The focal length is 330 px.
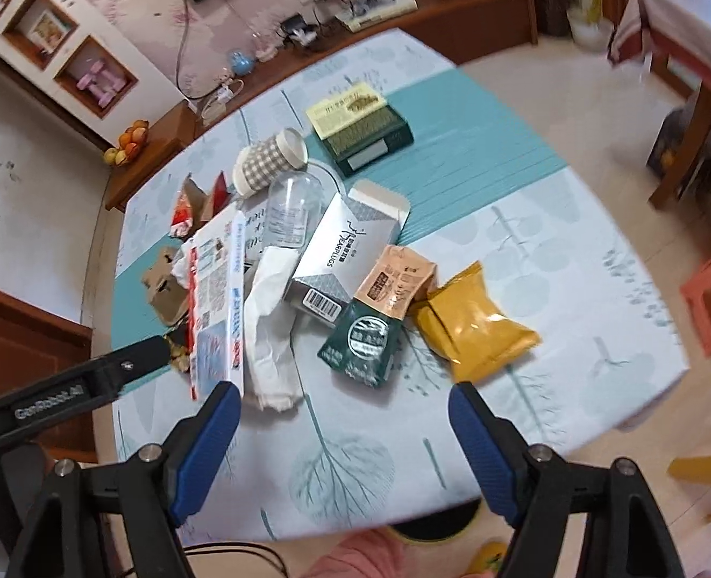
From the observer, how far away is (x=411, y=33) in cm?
106.3

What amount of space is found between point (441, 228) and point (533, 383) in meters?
0.155

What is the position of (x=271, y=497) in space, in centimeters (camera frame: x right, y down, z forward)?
(-7.5, 19.0, 25.0)

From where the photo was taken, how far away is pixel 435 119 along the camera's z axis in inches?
13.41

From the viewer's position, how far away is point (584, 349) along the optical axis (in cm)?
20.5

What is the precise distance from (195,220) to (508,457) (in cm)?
40.4

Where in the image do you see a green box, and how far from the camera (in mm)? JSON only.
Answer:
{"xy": [358, 126], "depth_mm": 335}

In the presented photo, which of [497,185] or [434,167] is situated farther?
[434,167]

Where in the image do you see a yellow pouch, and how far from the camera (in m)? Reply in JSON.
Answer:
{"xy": [472, 324], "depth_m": 0.214}

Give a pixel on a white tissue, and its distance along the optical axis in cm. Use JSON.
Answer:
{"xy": [273, 324], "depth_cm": 26.7}

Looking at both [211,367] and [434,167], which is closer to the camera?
[211,367]

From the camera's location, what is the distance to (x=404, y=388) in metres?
0.248

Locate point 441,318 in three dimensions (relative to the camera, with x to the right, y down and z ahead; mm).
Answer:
(60, 20, 226)

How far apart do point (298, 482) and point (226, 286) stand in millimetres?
179

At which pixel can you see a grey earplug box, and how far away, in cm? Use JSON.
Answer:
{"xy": [343, 255], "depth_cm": 27.1}

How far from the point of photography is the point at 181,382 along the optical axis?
336 millimetres

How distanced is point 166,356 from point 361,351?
0.134 metres

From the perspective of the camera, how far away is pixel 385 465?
0.754 ft

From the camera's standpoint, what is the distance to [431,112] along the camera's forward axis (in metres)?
0.347

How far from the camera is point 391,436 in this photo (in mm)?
237

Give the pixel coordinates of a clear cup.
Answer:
(292,205)

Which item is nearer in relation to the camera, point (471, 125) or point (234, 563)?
point (471, 125)

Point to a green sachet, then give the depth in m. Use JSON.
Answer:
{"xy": [364, 346], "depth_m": 0.238}
